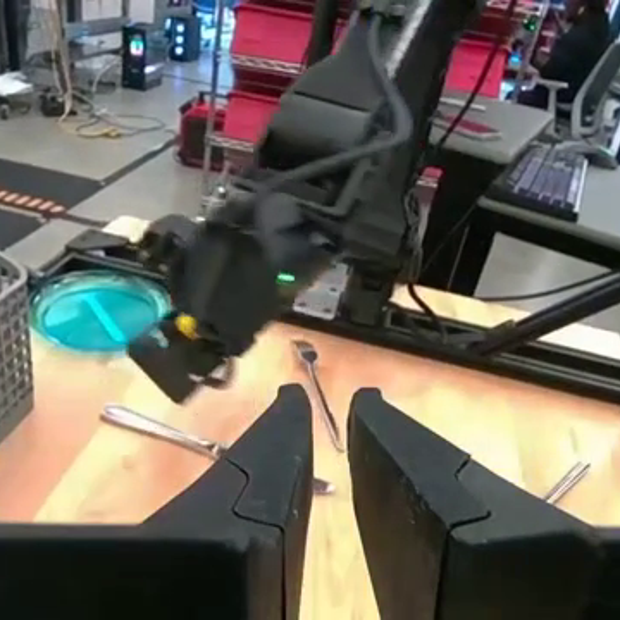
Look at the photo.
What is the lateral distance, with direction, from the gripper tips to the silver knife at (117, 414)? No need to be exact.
0.16m to the left
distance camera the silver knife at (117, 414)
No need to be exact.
about 0.50m
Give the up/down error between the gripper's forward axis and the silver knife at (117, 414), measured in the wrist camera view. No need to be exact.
0.20m down
